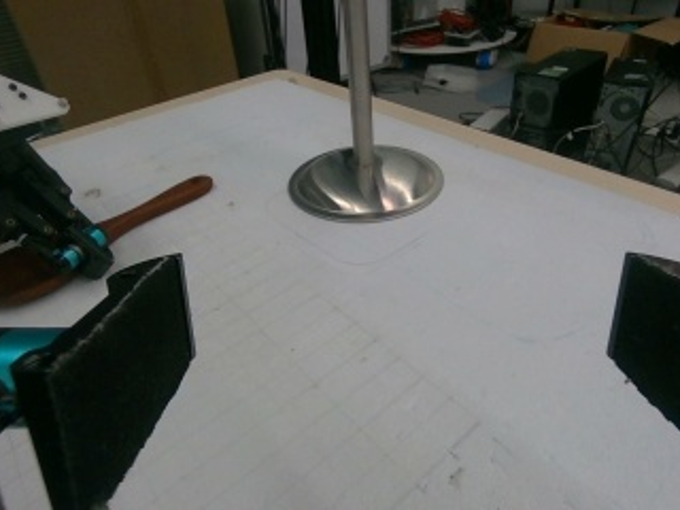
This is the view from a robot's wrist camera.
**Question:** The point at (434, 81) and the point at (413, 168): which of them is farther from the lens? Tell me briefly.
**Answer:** The point at (434, 81) lies farther out.

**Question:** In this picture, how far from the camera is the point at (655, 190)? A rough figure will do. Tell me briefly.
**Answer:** 391 millimetres or so.

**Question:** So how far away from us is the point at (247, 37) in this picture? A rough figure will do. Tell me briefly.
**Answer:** About 2083 millimetres.

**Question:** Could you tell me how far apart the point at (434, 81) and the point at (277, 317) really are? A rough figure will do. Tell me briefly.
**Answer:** approx 2688 millimetres

